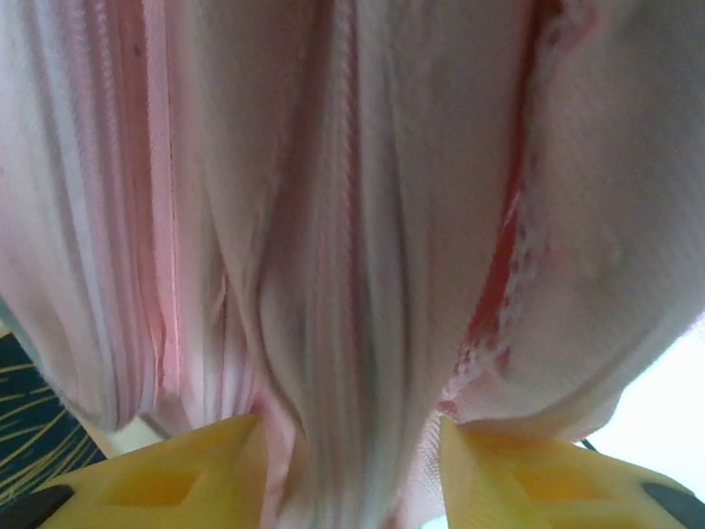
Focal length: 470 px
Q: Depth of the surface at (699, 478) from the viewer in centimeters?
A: About 18 cm
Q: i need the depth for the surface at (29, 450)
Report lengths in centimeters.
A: About 66 cm
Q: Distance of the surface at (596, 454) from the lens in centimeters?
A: About 7 cm
